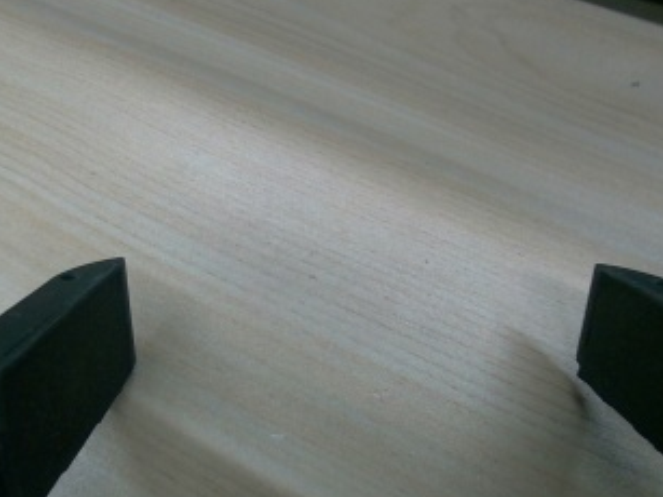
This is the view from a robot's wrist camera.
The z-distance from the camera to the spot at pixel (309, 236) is 6.8 in.
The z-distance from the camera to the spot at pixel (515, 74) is 8.9 in.
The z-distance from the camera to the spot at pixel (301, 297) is 6.3 in.
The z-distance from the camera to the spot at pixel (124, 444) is 4.9 in.
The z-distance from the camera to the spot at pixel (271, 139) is 7.6 in.
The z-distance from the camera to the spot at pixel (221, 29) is 8.9 in.
